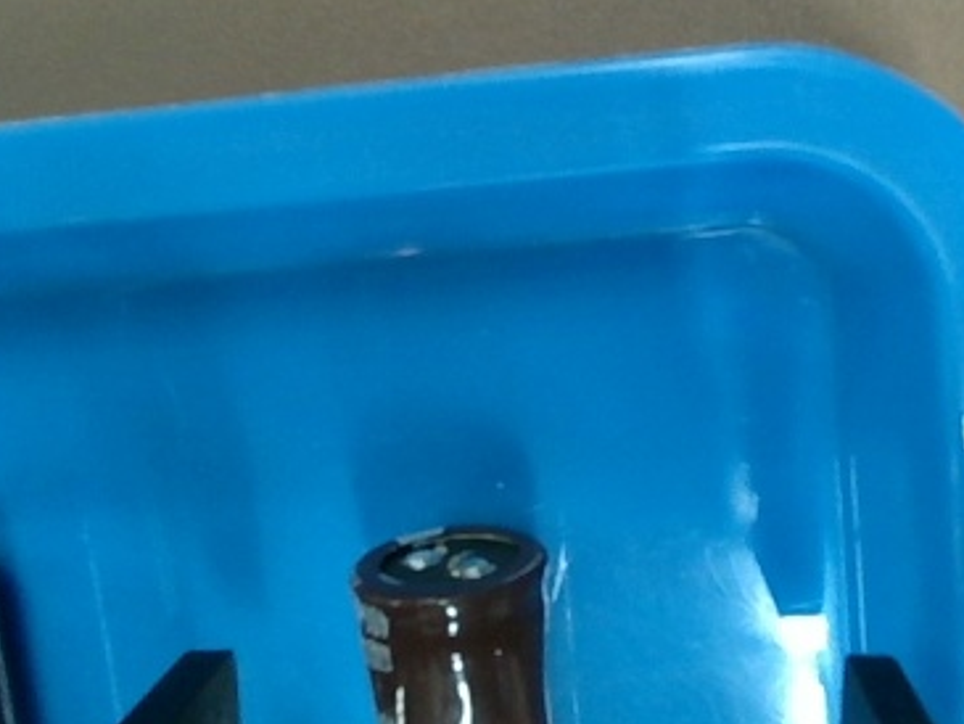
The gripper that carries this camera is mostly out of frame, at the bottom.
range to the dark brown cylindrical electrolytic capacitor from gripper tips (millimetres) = 26
